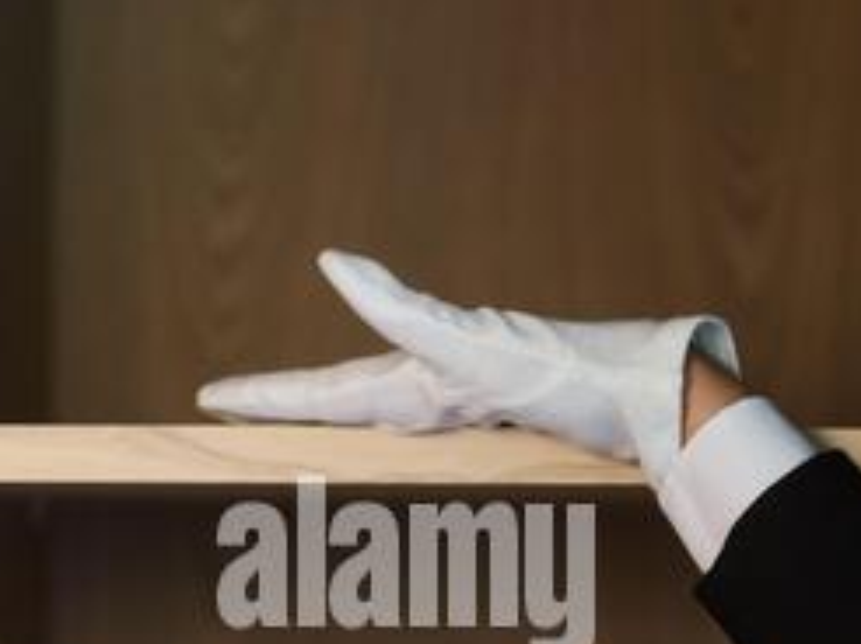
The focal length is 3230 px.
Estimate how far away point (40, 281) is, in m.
1.894
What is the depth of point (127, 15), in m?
1.926
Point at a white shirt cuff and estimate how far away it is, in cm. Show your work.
Location: (729, 474)
Opposite edges: (677, 533), (778, 411)
Apparent size = √((778 − 677)² + (533 − 411)²) = 158 px
Real size ≈ 6.8 cm
Distance = focal length × real size ÷ apparent size = 3230 × 6.8 ÷ 158 = 139.0 cm
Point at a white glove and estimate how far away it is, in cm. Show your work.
Location: (491, 372)
Opposite edges: (211, 386), (736, 372)
Apparent size = √((736 − 211)² + (386 − 372)²) = 525 px
Real size ≈ 22.8 cm
Distance = focal length × real size ÷ apparent size = 3230 × 22.8 ÷ 525 = 140.3 cm
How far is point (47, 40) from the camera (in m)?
1.899
